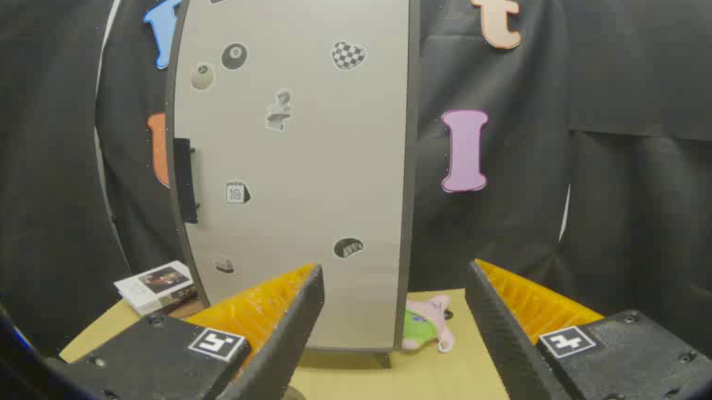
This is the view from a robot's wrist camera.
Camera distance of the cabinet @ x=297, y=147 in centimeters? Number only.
42.6
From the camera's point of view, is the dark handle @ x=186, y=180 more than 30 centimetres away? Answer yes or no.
yes
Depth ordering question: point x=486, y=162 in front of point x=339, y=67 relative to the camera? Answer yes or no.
no
